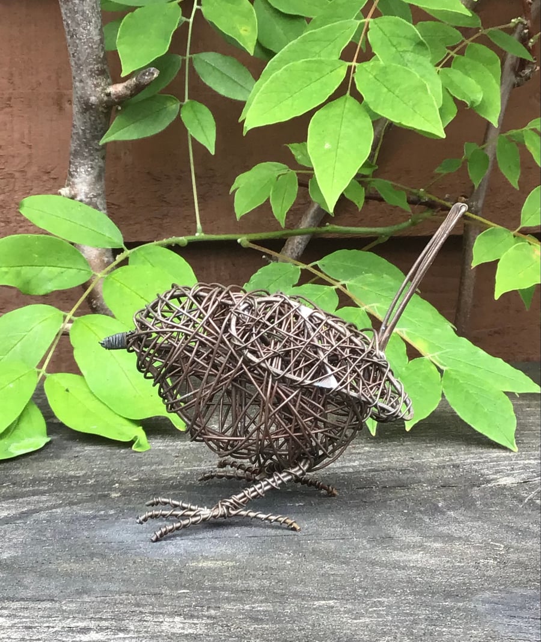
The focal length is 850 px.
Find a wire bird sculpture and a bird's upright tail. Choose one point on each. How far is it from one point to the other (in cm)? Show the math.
Wire bird sculpture: at (267, 383), depth ≈ 30.7 cm
Bird's upright tail: at (418, 273), depth ≈ 33.6 cm
Difference across the image ≈ 7.3 cm
Depth difference = 33.6 - 30.7 = 2.9 cm
Total distance = √(difference across the image² + depth difference²) = √(7.3² + 2.9²) = 7.9 cm
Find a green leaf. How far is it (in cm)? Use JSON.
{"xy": [306, 50], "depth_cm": 32.8}
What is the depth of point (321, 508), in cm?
34.3
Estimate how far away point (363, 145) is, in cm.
31.1
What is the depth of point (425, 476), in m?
0.37
